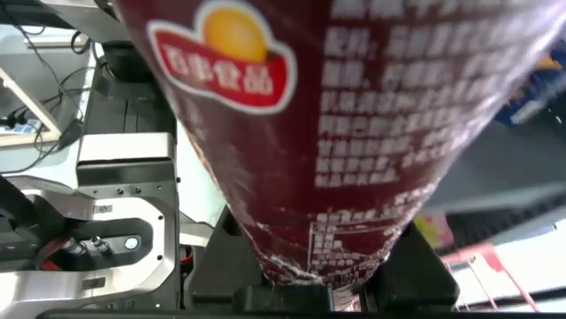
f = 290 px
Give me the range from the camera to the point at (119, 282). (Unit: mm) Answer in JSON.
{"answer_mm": 363}
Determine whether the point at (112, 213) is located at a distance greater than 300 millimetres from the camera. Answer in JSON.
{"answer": true}
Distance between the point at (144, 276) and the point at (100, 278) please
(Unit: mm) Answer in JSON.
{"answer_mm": 51}
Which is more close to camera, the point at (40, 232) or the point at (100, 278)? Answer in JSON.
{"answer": "point at (40, 232)"}
